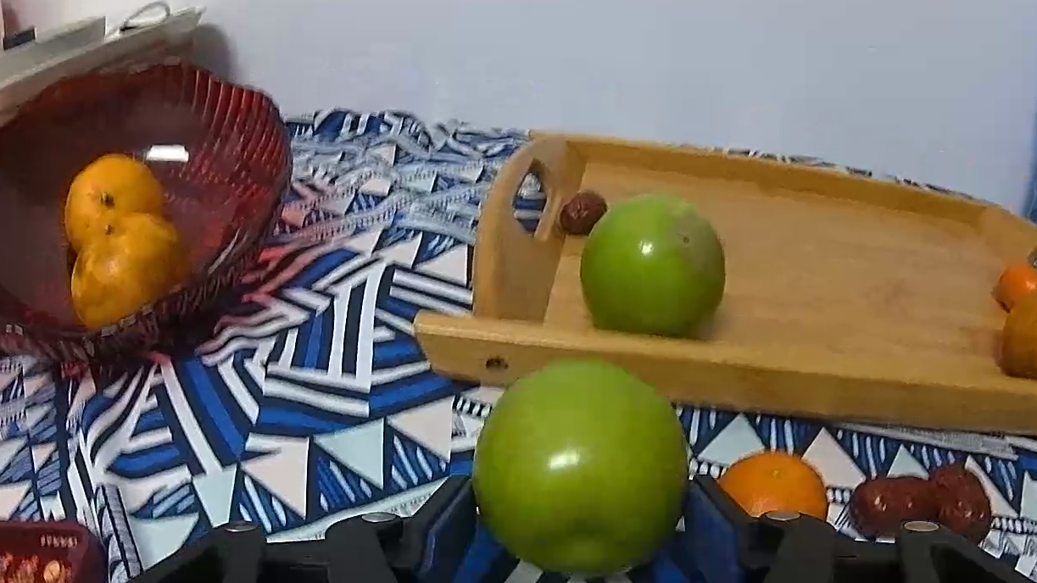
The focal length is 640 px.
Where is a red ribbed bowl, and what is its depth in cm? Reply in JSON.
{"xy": [217, 149], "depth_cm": 31.8}
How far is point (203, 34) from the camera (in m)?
0.52
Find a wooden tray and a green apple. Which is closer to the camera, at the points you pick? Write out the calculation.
Wooden tray: pixel (858, 309), depth ≈ 29.4 cm
Green apple: pixel (580, 455), depth ≈ 12.1 cm
Comparison: 12.1 < 29.4
Closer: green apple
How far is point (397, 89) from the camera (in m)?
0.58
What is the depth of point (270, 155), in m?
0.31
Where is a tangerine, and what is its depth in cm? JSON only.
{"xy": [764, 481], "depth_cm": 17.5}
